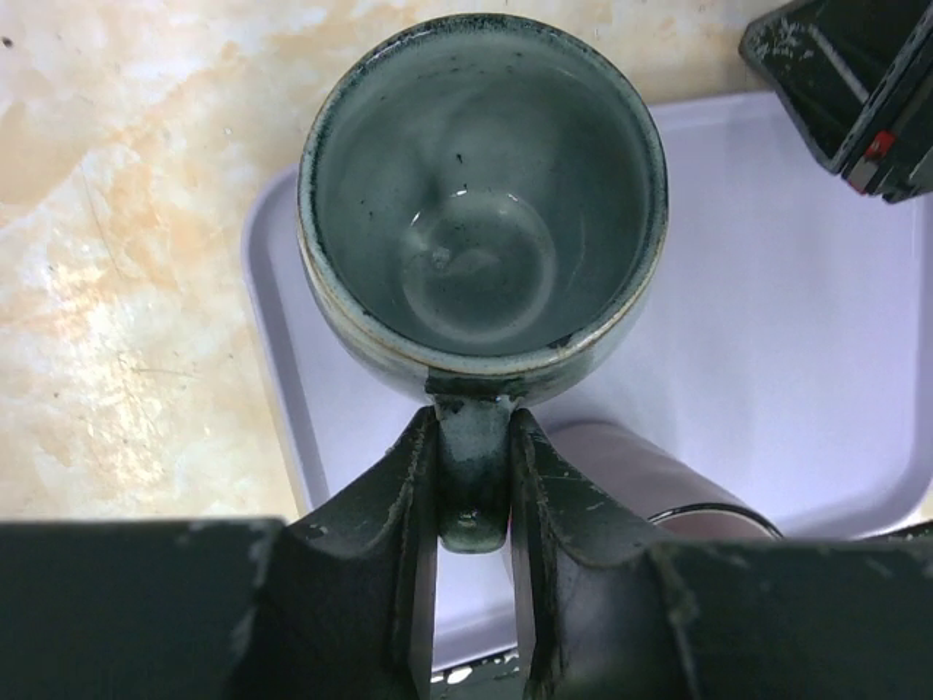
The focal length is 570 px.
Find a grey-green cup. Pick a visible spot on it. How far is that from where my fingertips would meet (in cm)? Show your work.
Where the fingertips would meet: pixel (477, 424), depth ≈ 14.9 cm
Grey-green cup: pixel (484, 175), depth ≈ 15.3 cm
Forward = object depth − fingertip depth = 15.3 − 14.9 = 0.4 cm
Right of the fingertips ≈ 0.2 cm
Down from the fingertips ≈ -6.6 cm
Total distance = √(forward² + right² + down²) = √(0.4² + 0.2² + (-6.6)²) = 6.6 cm
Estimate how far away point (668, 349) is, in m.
0.254
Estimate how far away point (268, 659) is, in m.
0.030
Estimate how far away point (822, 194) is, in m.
0.254
